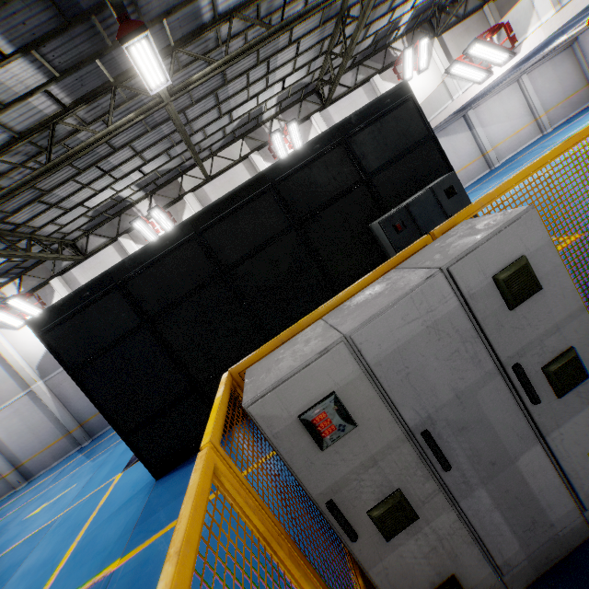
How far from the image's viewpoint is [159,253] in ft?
21.1

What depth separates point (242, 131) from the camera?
15.5 metres

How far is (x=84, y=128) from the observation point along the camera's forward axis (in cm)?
801

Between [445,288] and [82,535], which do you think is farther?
[82,535]

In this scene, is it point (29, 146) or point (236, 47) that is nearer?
point (29, 146)

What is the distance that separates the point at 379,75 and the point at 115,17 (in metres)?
14.6

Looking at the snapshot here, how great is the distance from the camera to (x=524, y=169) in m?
2.48

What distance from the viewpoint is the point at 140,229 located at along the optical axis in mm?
14727

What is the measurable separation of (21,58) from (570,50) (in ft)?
88.7

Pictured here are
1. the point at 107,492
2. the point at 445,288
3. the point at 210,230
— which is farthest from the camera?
the point at 107,492

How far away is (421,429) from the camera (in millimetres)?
1775

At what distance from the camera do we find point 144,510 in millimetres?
5977

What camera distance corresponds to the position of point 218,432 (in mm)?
1486

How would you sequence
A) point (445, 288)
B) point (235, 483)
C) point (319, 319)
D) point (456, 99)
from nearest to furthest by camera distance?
point (235, 483) < point (445, 288) < point (319, 319) < point (456, 99)

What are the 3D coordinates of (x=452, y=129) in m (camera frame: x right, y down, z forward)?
(9.23, -9.66, 17.22)

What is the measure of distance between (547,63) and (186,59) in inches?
845

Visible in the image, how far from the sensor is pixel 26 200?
10.3 metres

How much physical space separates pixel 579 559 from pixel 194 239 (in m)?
6.86

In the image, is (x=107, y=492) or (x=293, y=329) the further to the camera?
(x=107, y=492)

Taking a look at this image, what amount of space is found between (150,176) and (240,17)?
8.08 meters

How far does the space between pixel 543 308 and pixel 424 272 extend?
0.76 m

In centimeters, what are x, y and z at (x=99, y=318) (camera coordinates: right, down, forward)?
(-426, 53, 644)

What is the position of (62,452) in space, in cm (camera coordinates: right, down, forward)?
(-1252, 850, 1587)
